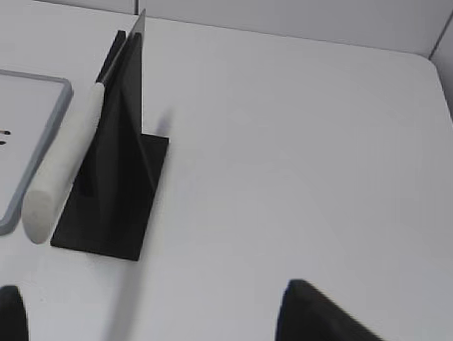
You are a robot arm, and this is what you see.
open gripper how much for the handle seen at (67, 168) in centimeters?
2
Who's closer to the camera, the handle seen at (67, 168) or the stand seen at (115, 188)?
handle
